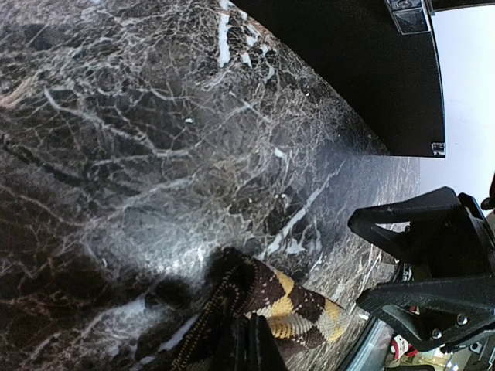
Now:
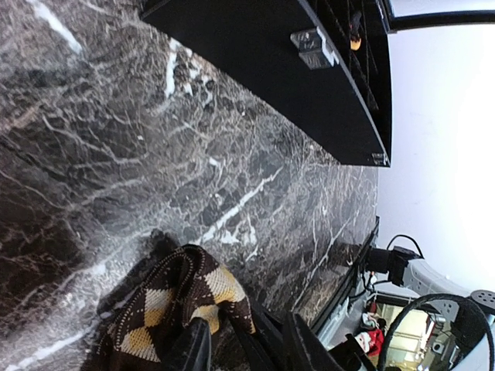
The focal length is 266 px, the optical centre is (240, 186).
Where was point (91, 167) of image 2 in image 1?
[120, 163]
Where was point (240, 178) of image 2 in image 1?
[307, 173]
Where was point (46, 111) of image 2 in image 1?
[48, 82]
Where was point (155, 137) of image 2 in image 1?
[209, 120]
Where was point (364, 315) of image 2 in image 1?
hidden
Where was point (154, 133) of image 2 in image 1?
[207, 114]
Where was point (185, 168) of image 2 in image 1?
[247, 162]
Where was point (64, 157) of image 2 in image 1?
[78, 149]
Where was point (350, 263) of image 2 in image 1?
[397, 261]
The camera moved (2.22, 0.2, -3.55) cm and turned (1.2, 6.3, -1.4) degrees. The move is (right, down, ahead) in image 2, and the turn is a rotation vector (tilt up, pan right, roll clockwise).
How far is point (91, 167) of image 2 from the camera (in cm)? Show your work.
Match in image 1: (120, 163)
Lens distortion: too large to triangulate
Depth by eye ≈ 10.6 cm
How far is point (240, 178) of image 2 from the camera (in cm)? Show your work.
Match in image 1: (307, 173)
Lens distortion: small
Corrected for the turn = (307, 173) rotated by (-1.2, -6.3, 1.4) degrees = (277, 180)
Shift in x = 277 − 240 = 37 px
Pixels from centre = 277 − 240 = 37 px
Depth = (focal length × move right − pixels from centre × move ahead) / shift = (266 × 2.22 − 37 × (-3.55)) / 37 = (590.52 − (-131.35)) / 37 = 721.87 / 37 = 19.5 cm
